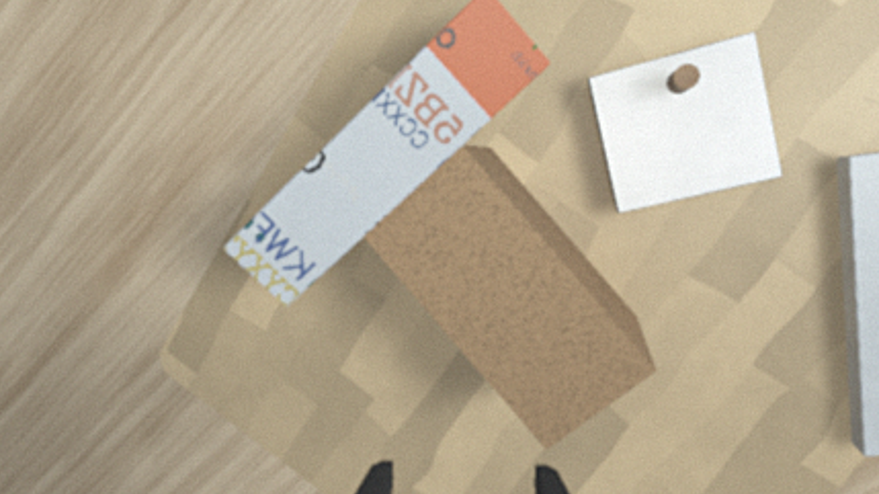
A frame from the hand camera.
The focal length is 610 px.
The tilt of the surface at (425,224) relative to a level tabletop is 0 deg.
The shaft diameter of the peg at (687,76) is 0.010 m.
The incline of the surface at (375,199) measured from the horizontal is 13 deg.
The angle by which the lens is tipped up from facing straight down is 15 deg.
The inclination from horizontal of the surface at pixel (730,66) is 0 deg.
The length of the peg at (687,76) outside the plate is 0.020 m.
